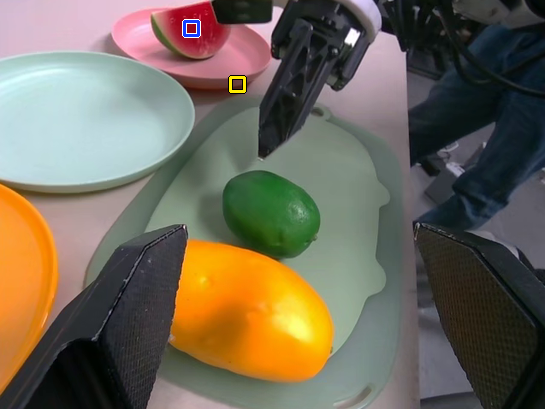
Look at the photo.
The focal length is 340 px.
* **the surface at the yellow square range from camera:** 335mm
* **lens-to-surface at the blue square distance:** 346mm
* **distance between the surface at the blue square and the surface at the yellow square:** 81mm
